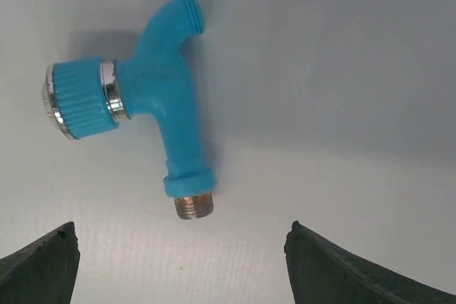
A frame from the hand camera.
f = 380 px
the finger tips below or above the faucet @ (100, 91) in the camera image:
Below.
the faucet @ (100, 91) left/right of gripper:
Left.
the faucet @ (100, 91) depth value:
17.4 cm.
